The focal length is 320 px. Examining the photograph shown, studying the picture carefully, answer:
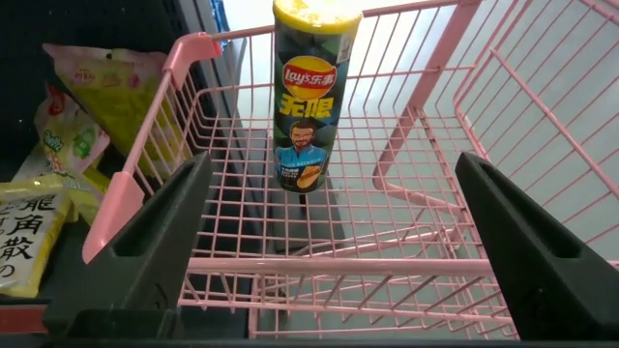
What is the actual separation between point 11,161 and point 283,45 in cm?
52.9

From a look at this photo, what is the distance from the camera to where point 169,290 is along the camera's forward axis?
86 millimetres

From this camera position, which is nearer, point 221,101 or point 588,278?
point 588,278

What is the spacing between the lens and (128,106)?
395mm

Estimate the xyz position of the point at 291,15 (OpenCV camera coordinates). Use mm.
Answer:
(-13, -106, 210)

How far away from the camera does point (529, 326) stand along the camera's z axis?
0.08m

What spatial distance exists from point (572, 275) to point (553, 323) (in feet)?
0.04

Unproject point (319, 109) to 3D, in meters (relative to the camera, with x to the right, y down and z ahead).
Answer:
(0.007, -0.054, 0.264)

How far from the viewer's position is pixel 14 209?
16.22 inches

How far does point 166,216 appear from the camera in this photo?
88 millimetres

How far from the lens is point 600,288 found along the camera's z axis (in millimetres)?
67

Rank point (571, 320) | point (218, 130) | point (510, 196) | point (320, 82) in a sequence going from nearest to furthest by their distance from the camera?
point (571, 320), point (510, 196), point (320, 82), point (218, 130)

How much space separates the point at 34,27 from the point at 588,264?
1.701 feet

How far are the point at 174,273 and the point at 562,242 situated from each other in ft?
0.34

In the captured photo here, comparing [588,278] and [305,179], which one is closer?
[588,278]

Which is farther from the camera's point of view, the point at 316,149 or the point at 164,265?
the point at 316,149

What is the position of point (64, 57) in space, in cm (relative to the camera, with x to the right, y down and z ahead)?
(-29.7, -14.1, 37.2)

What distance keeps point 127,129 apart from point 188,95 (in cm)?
11.3

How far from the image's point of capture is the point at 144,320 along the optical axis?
62 millimetres

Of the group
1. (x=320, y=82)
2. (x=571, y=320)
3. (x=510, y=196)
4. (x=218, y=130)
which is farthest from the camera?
(x=218, y=130)

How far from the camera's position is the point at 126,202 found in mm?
210

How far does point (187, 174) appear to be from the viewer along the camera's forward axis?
0.348 feet

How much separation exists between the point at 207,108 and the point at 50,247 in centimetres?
26.1
